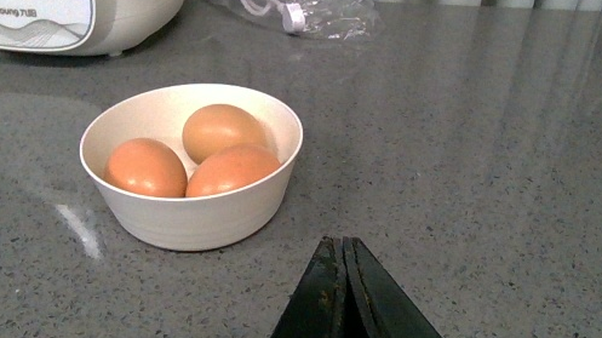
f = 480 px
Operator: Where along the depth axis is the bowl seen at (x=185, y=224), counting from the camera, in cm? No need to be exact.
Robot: It's 23cm away.
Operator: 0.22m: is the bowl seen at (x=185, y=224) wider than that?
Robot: no
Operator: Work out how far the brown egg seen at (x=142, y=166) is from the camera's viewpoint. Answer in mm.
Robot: The camera is 245mm from the brown egg seen at (x=142, y=166).
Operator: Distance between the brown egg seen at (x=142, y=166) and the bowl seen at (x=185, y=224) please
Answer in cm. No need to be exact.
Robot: My estimate is 4cm.
